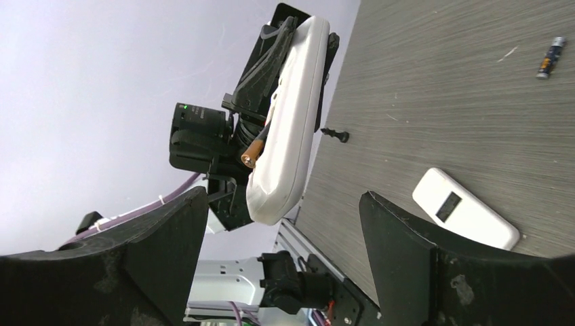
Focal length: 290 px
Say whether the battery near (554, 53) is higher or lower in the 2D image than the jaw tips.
higher

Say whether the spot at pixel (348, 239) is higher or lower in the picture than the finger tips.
lower

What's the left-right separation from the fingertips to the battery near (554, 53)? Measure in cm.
27.6cm to the right

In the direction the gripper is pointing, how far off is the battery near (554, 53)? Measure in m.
0.197m

